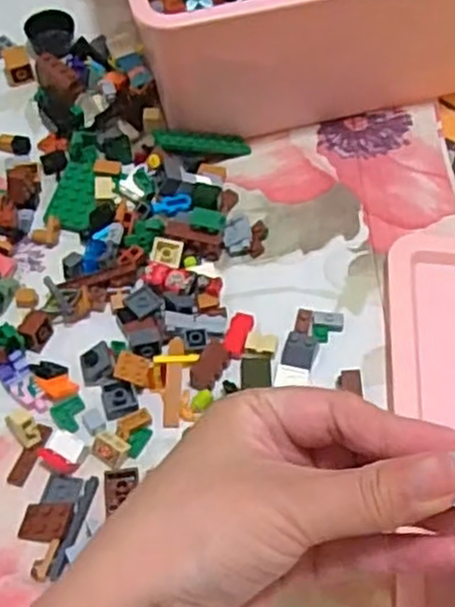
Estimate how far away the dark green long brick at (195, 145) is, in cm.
46.3
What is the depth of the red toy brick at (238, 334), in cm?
39.2
